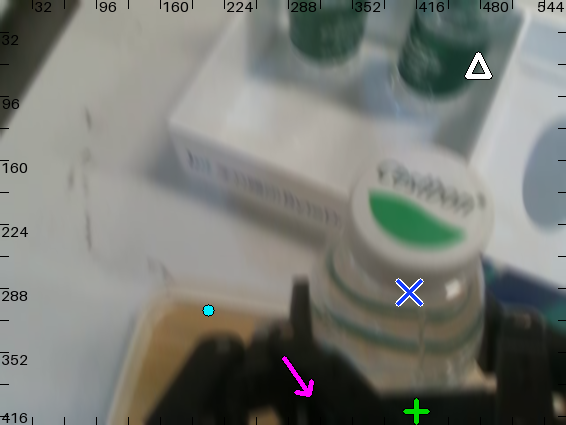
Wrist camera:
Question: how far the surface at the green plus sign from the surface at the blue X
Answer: roughly 29 millimeters

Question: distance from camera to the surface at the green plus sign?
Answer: roughly 107 millimeters

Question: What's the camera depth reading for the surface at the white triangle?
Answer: roughly 391 millimeters

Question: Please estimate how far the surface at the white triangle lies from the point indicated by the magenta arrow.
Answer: roughly 345 millimeters

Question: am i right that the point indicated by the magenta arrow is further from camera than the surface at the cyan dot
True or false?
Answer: false

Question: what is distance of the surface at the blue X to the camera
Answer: roughly 128 millimeters

